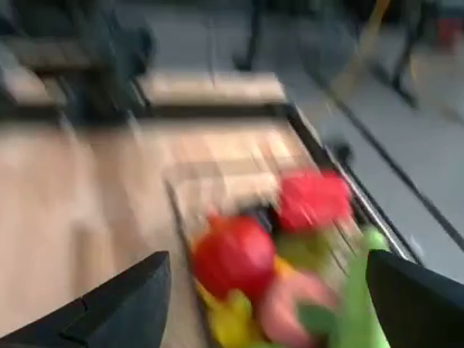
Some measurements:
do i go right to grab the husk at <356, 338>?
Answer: Yes
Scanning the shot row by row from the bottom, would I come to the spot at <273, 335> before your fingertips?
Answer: Yes
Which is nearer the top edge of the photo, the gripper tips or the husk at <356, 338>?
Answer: The gripper tips
